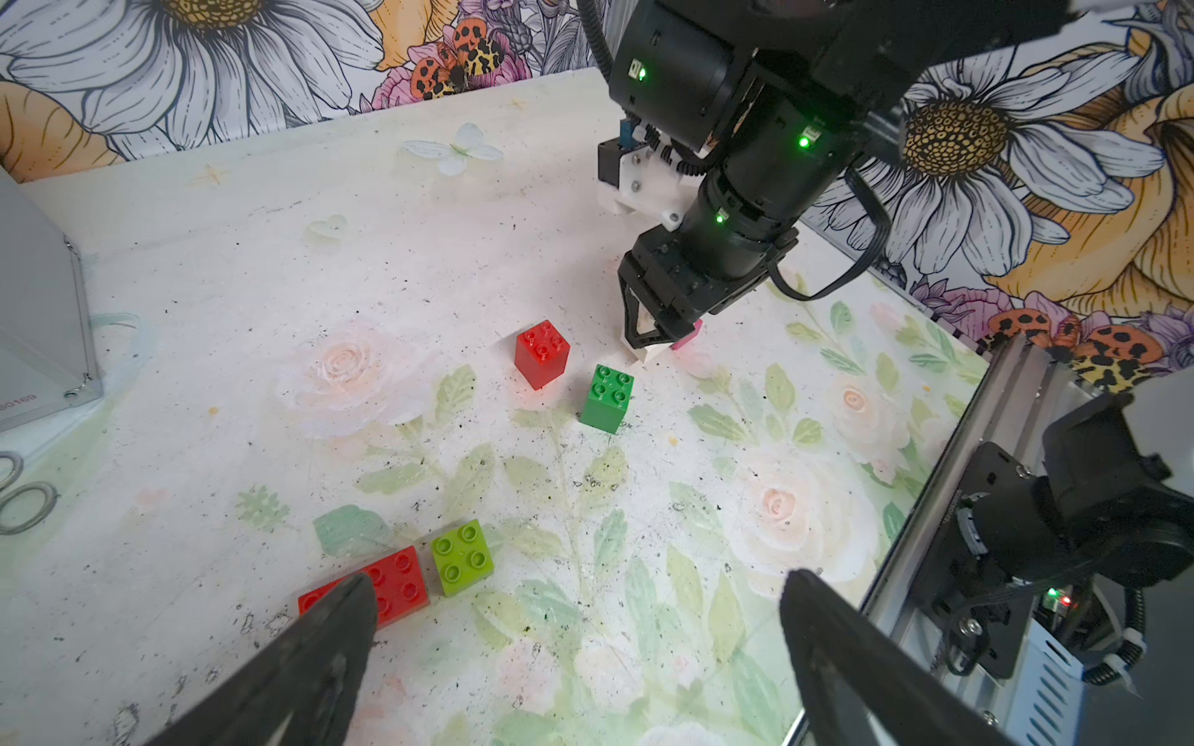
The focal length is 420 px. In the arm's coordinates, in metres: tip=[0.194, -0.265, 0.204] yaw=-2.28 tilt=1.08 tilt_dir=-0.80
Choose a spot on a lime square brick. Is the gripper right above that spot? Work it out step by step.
Lime square brick: pixel (458, 550)
Going straight down, the gripper lands at: (530, 642)
Error right in the image ≈ -0.049 m
Error up in the image ≈ 0.043 m
Image right, in the arm's axes = (cos(yaw), sin(yaw)) = (cos(-2.28), sin(-2.28)) = (-0.651, -0.759)
Image up, in the arm's axes = (-sin(yaw), cos(yaw)) = (0.759, -0.651)
Move = error right × image right + error up × image up = -0.049 × (-0.651, -0.759) + 0.043 × (0.759, -0.651) = (0.065, 0.009) m
Target = tip + move = (0.194, -0.265) + (0.065, 0.009) = (0.259, -0.256) m
Distance to move = √(0.065² + 0.009²) = 0.066 m
Lined up (within 0.02 m)? 0.066 ≥ 0.02, so no
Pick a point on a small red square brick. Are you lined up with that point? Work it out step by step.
Small red square brick: pixel (541, 353)
Going straight down, the gripper lands at: (530, 642)
Error right in the image ≈ -0.007 m, after correcting for the viewing angle (in raw pixels, the point is right of the landing spot)
Error up in the image ≈ 0.176 m
Image right, in the arm's axes = (cos(yaw), sin(yaw)) = (cos(-2.28), sin(-2.28)) = (-0.651, -0.759)
Image up, in the arm's axes = (-sin(yaw), cos(yaw)) = (0.759, -0.651)
Move = error right × image right + error up × image up = -0.007 × (-0.651, -0.759) + 0.176 × (0.759, -0.651) = (0.138, -0.109) m
Target = tip + move = (0.194, -0.265) + (0.138, -0.109) = (0.332, -0.374) m
Distance to move = √(0.138² + (-0.109)²) = 0.176 m
Lined up (within 0.02 m)? 0.176 ≥ 0.02, so no
